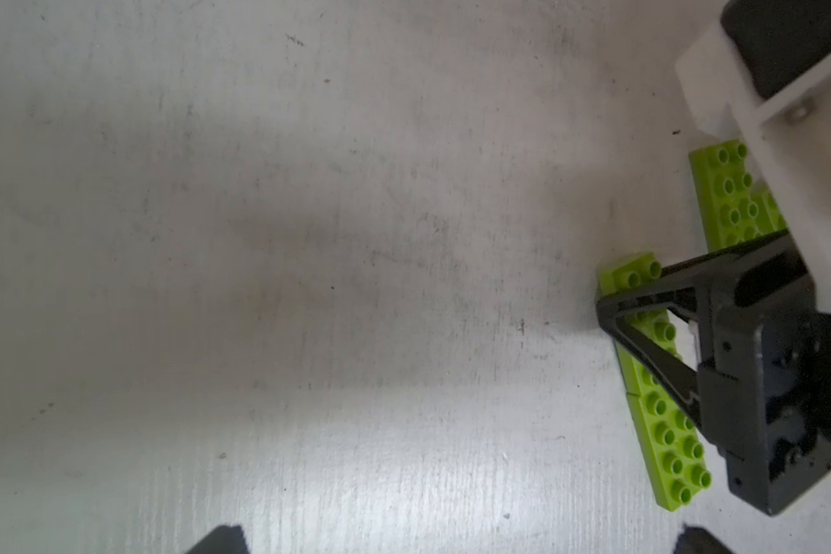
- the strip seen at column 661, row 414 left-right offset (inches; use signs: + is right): 4
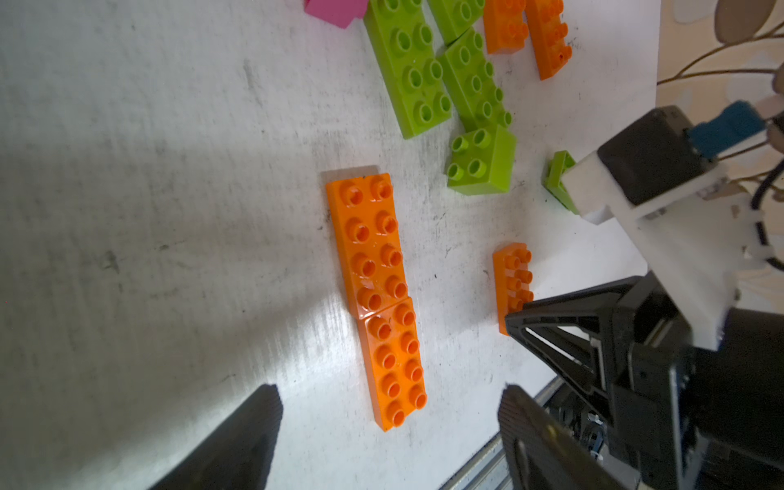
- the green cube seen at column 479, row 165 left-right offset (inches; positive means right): 2
